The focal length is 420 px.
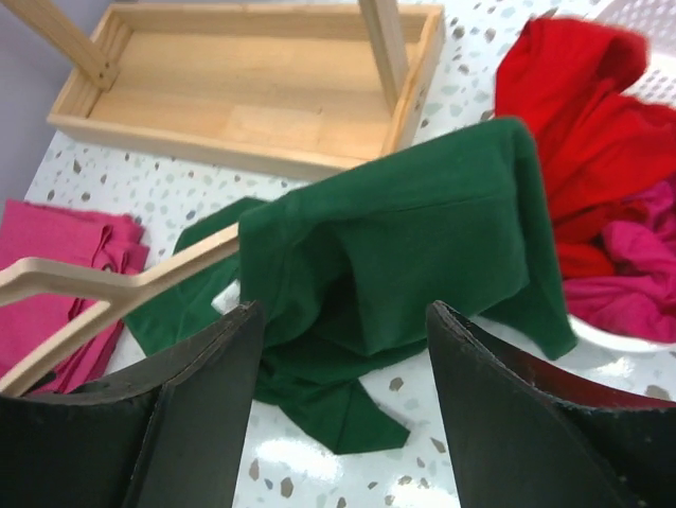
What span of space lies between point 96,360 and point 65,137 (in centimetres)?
41.7

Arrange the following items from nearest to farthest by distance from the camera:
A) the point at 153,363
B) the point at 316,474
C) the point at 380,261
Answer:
the point at 153,363 < the point at 380,261 < the point at 316,474

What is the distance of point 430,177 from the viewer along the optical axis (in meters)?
0.21

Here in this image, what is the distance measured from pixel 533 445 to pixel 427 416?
378 millimetres

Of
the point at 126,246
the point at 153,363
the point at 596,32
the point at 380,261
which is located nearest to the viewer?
the point at 153,363

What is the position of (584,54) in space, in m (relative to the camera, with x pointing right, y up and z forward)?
(0.188, 0.152, 0.312)

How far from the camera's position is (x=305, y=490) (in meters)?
0.42

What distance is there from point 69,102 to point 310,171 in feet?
1.49

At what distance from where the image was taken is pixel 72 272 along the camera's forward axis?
0.19 meters

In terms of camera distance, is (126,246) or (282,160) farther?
(126,246)

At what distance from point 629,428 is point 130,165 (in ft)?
2.35

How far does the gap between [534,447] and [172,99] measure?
719 millimetres

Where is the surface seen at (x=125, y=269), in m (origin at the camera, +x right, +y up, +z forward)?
(-0.278, -0.021, 0.547)

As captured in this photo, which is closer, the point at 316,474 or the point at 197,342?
the point at 197,342

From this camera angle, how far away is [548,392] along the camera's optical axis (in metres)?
0.07

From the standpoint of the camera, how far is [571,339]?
325 mm

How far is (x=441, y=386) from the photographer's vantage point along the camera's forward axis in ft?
0.41

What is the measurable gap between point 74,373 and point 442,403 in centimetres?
54.2

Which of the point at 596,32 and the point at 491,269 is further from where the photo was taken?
the point at 596,32

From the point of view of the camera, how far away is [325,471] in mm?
423

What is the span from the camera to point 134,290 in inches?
8.34

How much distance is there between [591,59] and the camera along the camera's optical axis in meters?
0.31

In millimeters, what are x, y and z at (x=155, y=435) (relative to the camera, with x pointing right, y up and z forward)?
(-30, -30, 68)
